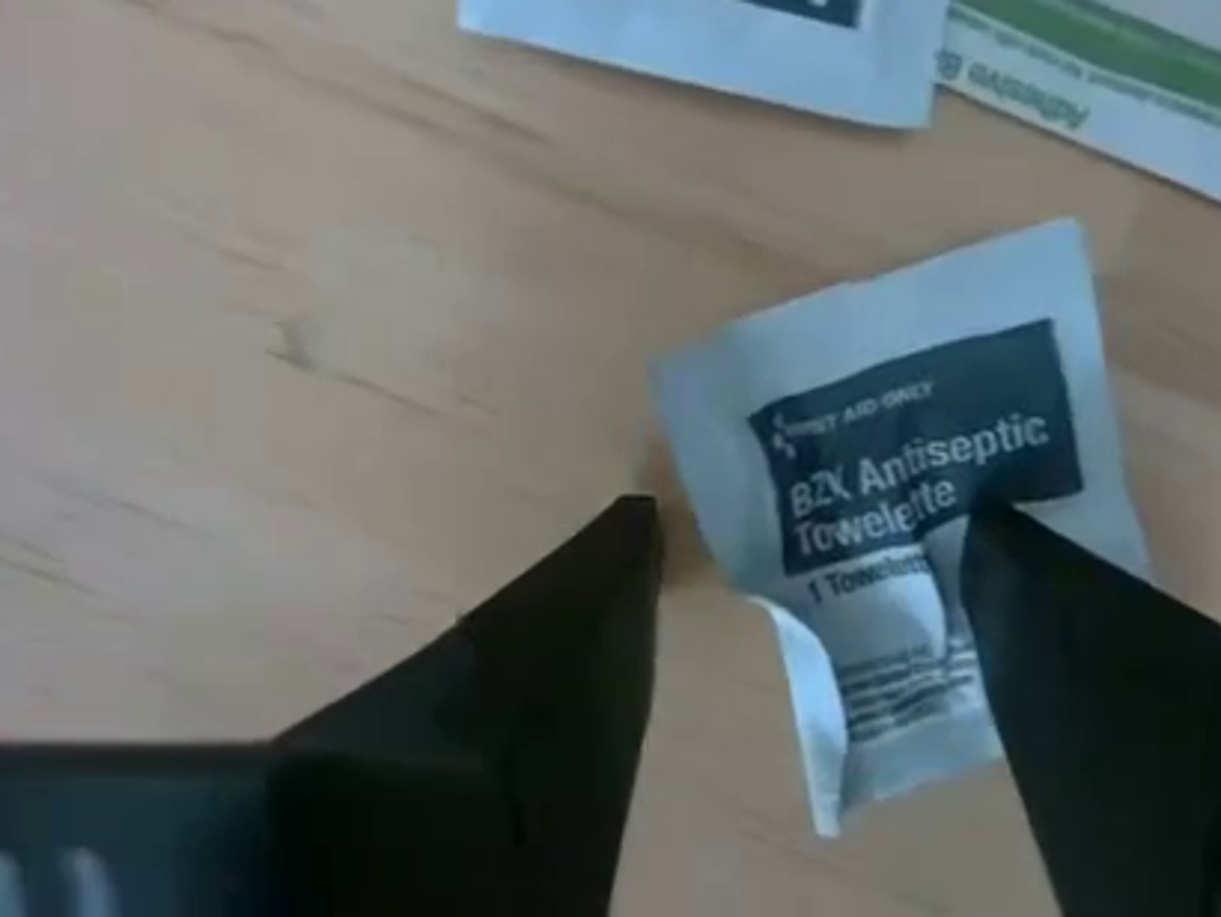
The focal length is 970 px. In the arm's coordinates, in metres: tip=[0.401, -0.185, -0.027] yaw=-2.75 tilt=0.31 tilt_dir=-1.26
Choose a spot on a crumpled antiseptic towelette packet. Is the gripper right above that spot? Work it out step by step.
Crumpled antiseptic towelette packet: at (915, 489)
Spot straight below the gripper: (835, 556)
Offset right in the image ≈ 0.010 m
Offset up in the image ≈ 0.008 m
Image right, in the arm's axes = (cos(yaw), sin(yaw)) = (cos(-2.75), sin(-2.75)) = (-0.924, -0.382)
Image up, in the arm's axes = (-sin(yaw), cos(yaw)) = (0.382, -0.924)
Move = offset right × image right + offset up × image up = 0.010 × (-0.924, -0.382) + 0.008 × (0.382, -0.924) = (-0.006, -0.011) m
Target = tip + move = (0.401, -0.185) + (-0.006, -0.011) = (0.395, -0.196) m
Distance to move = √((-0.006)² + (-0.011)²) = 0.013 m
Lined up (within 0.02 m)? 0.013 < 0.02, so yes
